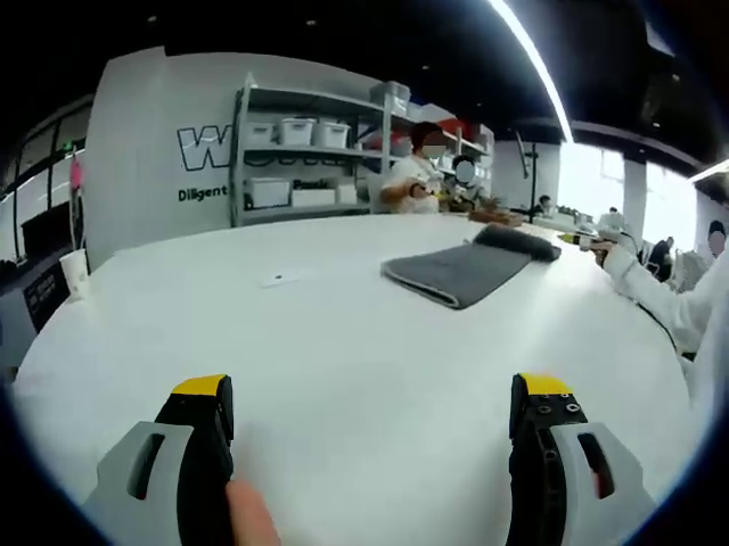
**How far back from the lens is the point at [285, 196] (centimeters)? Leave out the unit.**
213.4

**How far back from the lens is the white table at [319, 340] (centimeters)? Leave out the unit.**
21.3

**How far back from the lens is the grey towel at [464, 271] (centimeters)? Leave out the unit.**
39.0

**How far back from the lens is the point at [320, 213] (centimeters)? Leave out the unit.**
274.9

